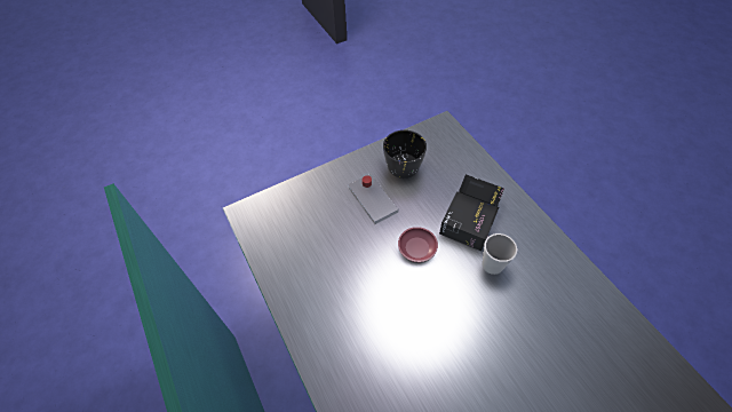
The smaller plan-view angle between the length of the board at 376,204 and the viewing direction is 29 degrees.
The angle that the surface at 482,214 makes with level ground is 0 degrees.
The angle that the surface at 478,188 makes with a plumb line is 57 degrees.
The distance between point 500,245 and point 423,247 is 17.1 cm.
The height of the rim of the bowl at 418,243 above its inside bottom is 1.7 cm.
